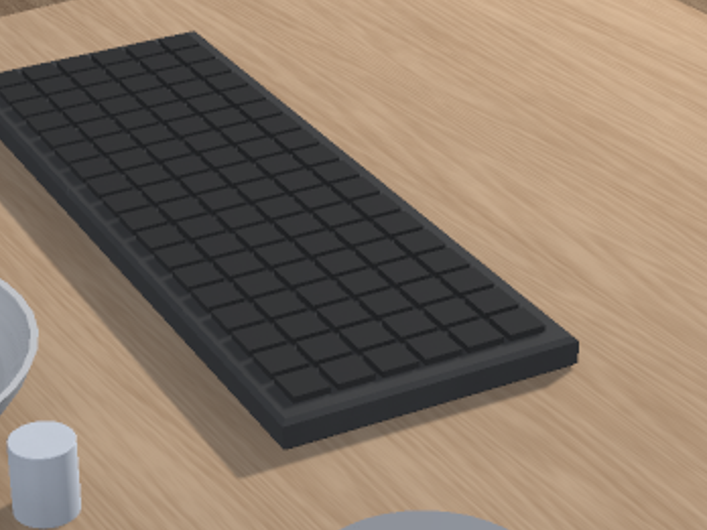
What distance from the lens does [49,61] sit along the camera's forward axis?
43.18 inches

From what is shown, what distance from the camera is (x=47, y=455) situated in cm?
75.6

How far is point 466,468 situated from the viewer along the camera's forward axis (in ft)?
2.634

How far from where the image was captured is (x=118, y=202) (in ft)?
3.128

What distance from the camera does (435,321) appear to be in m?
0.865

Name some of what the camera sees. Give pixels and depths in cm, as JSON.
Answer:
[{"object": "keyboard", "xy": [265, 240], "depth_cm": 92.1}, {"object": "cylinder", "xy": [43, 474], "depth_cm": 75.7}]

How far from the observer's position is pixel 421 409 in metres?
0.834
